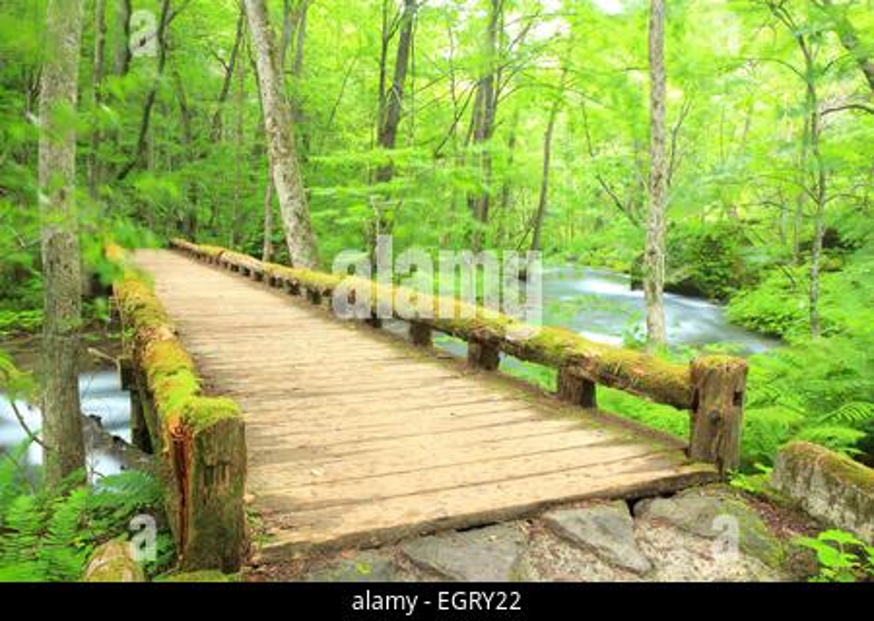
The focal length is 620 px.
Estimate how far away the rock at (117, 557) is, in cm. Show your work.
Opposite edges: (81, 578), (145, 578)
Actual size ≈ 25.9 cm
Size in the image = 145 − 81 = 64 px
Distance from the camera = focal length × actual size ÷ size in the image = 620 × 25.9 ÷ 64 = 250.9 cm
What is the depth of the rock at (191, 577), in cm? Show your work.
Opposite edges: (157, 576), (241, 575)
Actual size ≈ 35.5 cm
Size in the image = √((241 − 157)² + (576 − 575)²) = 84 px
Distance from the camera = focal length × actual size ÷ size in the image = 620 × 35.5 ÷ 84 = 262.0 cm
